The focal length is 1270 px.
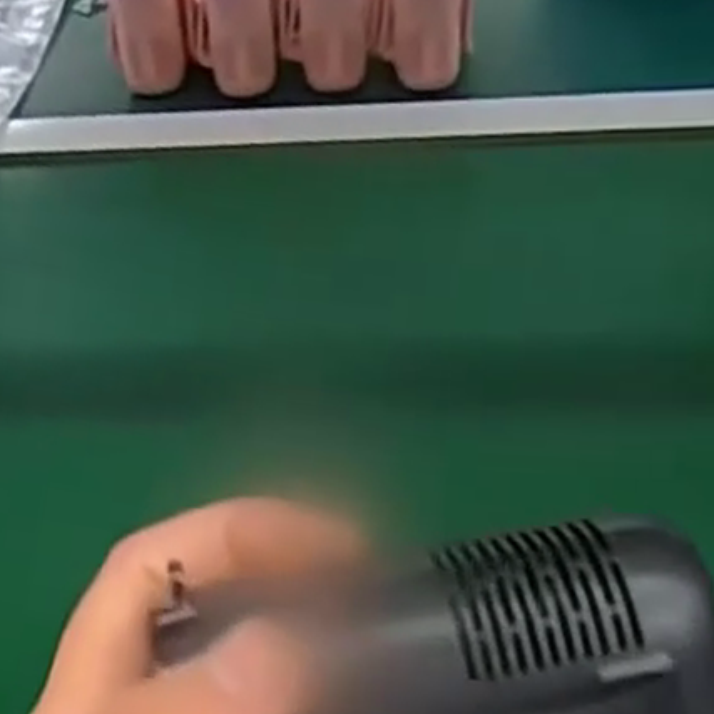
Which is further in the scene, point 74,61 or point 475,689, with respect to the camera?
point 74,61

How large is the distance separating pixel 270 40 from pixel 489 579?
627 mm

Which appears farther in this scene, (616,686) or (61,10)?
(61,10)

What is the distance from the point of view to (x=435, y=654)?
0.588 ft

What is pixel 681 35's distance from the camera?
961 millimetres

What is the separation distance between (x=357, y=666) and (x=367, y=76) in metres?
0.651

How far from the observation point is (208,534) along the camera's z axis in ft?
0.685

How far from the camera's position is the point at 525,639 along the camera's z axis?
0.596 feet

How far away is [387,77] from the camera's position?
79.2cm

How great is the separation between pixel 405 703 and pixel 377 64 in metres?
0.654

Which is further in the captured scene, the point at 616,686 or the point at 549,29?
the point at 549,29

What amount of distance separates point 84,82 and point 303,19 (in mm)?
167

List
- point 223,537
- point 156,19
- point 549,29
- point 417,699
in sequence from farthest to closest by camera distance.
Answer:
point 549,29 > point 156,19 > point 223,537 > point 417,699

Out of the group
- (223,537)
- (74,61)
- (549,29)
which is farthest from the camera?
(549,29)

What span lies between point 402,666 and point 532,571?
24 millimetres

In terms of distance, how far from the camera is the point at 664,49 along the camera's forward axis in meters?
0.975

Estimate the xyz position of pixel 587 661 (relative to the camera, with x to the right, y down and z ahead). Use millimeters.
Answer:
(32, 42, 181)

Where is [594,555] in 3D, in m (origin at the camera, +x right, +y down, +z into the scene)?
(0.034, 0.029, 0.188)

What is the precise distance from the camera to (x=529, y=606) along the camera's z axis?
183 millimetres

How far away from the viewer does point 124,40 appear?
772 millimetres

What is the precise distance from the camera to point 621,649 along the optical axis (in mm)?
182

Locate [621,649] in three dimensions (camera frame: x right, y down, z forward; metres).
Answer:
(0.036, 0.041, 0.182)
